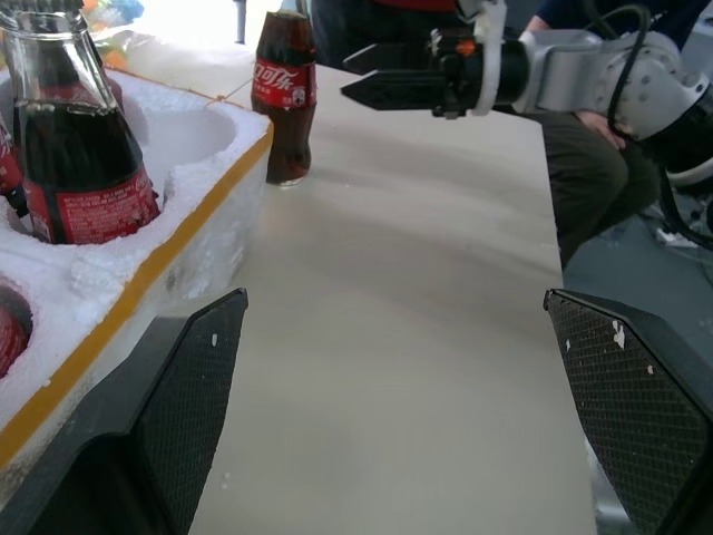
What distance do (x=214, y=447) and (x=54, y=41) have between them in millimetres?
161

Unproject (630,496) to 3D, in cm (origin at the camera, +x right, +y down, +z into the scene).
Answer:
(4.5, 3.7, 7.1)

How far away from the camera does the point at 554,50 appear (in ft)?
1.06

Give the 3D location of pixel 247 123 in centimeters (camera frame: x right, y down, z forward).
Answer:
(-6.9, -9.4, 28.0)

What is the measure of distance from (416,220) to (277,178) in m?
0.13

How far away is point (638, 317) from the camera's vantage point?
0.249 feet

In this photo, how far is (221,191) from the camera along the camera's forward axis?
0.24m

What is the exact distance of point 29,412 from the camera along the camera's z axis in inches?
5.58

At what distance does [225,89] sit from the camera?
54.8 centimetres

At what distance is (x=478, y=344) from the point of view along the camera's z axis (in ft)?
1.01

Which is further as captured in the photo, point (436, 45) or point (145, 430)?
point (436, 45)

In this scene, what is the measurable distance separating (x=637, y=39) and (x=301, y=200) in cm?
28.4

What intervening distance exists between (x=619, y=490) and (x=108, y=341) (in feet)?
0.57

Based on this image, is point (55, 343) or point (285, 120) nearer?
point (55, 343)

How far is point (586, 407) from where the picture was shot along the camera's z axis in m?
0.09

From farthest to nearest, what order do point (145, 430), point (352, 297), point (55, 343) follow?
point (352, 297)
point (55, 343)
point (145, 430)

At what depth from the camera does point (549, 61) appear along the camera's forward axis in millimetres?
327

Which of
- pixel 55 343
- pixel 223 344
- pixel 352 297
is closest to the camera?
pixel 223 344

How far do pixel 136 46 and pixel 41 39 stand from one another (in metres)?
0.51

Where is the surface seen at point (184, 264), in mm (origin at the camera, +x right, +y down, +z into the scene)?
(-87, -2, 222)

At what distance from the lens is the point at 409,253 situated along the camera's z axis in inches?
14.57

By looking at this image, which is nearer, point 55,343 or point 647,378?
point 647,378

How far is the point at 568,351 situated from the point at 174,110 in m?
0.28
